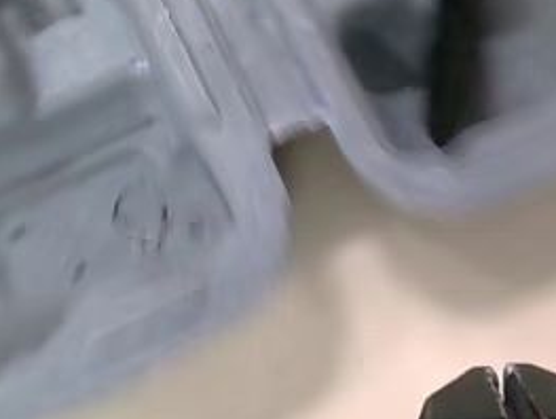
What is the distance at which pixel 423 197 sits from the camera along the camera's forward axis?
9.9 cm

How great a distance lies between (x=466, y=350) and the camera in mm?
111

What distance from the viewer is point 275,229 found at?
0.337 ft

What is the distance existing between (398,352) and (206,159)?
3.6 cm

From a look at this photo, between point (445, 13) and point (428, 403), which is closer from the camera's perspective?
point (428, 403)

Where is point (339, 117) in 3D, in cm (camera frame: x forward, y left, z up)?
(10.2, -0.8, 1.1)

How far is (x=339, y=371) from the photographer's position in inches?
4.40

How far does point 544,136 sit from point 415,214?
0.02 m

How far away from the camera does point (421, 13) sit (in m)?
0.11

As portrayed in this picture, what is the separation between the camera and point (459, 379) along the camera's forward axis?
0.287 ft

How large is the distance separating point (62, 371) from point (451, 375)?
1.98 inches

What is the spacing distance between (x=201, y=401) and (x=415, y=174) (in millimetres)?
42

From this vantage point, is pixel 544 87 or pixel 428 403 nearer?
pixel 428 403

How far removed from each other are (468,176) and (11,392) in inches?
2.46

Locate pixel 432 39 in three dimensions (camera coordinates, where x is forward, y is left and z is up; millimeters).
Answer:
(114, -21, 23)

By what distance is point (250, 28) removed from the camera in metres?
0.11

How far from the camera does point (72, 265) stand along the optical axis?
0.12m

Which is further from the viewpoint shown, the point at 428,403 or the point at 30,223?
the point at 30,223

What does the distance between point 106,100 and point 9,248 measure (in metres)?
0.02

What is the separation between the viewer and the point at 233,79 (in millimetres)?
110

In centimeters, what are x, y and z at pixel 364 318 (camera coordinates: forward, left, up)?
(11.3, -1.2, -1.5)
